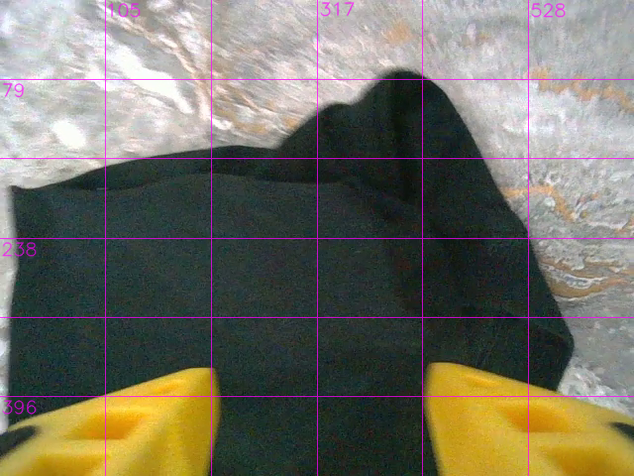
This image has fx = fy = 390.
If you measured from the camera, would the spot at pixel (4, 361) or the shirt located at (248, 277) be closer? The shirt located at (248, 277).
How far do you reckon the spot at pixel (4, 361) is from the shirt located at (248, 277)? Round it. 24 centimetres.
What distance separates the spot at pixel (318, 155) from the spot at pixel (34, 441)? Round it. 10 centimetres.
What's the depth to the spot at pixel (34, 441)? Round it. 6 centimetres.
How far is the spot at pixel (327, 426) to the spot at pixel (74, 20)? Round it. 25 centimetres.
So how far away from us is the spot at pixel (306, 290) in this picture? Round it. 13 centimetres.
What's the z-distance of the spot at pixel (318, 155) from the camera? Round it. 13 centimetres.
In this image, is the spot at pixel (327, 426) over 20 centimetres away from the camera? No.
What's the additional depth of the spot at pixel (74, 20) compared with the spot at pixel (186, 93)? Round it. 4 centimetres.
